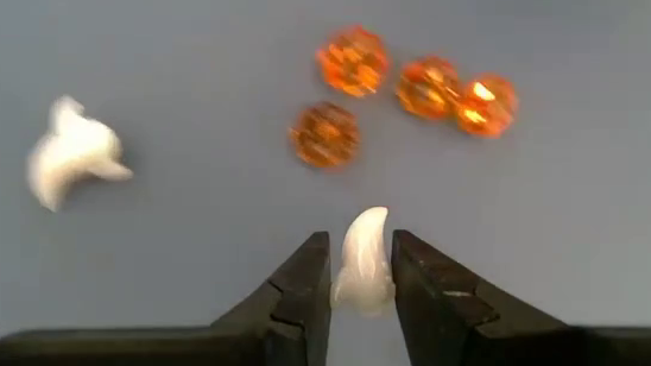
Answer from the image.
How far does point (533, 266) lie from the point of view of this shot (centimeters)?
Approx. 16 centimeters
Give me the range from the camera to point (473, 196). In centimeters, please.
Approx. 16 centimeters
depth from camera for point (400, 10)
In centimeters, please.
Approx. 15 centimeters
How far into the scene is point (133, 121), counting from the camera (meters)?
Approx. 0.13 meters
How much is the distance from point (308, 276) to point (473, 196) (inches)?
Approx. 4 inches
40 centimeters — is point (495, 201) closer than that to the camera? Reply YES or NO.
YES
